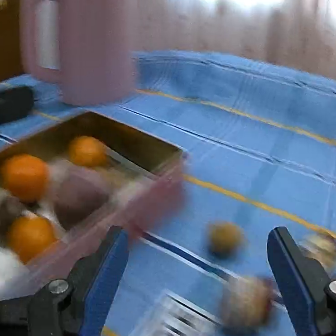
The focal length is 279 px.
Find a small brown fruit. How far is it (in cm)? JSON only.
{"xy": [224, 239], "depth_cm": 19.0}
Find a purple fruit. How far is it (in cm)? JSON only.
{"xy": [80, 196], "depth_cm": 18.7}
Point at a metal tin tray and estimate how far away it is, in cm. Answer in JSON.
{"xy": [143, 160], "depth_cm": 27.2}
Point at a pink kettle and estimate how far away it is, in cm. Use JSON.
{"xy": [80, 38], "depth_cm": 36.1}
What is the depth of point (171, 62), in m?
0.477
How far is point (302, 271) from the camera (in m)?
0.083
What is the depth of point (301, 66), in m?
1.383
